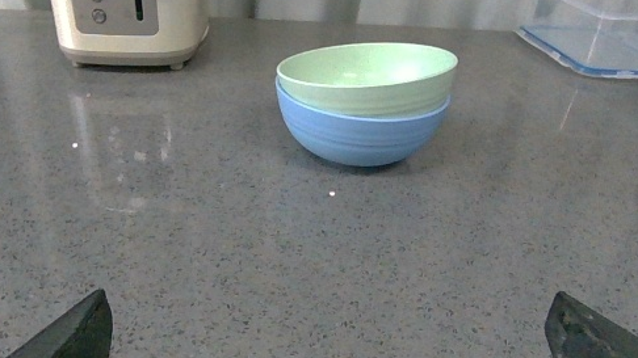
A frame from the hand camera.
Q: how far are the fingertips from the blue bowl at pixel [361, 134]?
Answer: The fingertips are 27.2 centimeters from the blue bowl at pixel [361, 134].
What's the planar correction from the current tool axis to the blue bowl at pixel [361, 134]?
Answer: To center the blue bowl at pixel [361, 134] on the tool axis, the gripper moves 5.1 centimeters right and 7.1 centimeters down.
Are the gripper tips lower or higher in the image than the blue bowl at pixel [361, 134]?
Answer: The gripper tips are lower in the image.
